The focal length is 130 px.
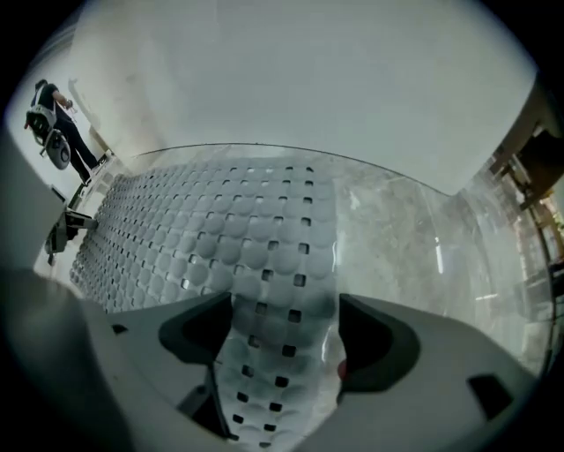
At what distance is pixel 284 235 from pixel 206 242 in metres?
0.072

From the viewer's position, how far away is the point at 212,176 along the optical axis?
144 mm

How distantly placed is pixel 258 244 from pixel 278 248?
0.056ft

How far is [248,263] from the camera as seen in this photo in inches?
4.07

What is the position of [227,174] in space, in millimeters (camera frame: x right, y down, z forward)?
(-65, -62, 142)

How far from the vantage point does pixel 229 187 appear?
0.134 meters

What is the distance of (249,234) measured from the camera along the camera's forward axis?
112 millimetres

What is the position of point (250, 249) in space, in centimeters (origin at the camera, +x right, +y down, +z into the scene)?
(-2.7, 1.8, 10.8)

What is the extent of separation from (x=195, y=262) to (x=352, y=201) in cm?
17.6

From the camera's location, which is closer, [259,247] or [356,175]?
[259,247]

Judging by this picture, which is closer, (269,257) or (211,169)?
(269,257)

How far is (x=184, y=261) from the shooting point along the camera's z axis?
0.107 metres

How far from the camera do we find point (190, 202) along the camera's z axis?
5.20 inches

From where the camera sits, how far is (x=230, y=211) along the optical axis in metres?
0.122

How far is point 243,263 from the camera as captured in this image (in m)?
0.103

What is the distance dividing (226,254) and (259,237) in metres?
0.032

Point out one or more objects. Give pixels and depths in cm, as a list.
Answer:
- mat (263, 237): 11.0 cm
